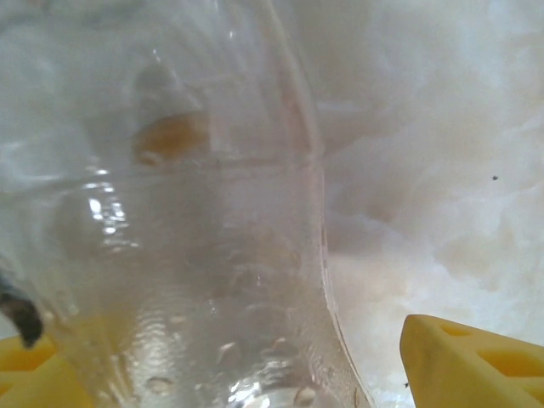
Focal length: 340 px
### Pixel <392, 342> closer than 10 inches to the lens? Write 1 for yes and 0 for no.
1

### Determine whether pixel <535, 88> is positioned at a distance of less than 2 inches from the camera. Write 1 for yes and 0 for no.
0

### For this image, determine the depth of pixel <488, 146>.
From where the picture was taken, pixel <488, 146> is about 4.7 inches away.

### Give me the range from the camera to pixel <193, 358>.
Looking through the camera, pixel <193, 358> is about 4.0 inches away.

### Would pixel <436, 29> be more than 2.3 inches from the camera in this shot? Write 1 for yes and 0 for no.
1

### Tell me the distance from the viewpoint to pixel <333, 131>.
Pixel <333, 131> has a depth from the camera of 4.1 inches.

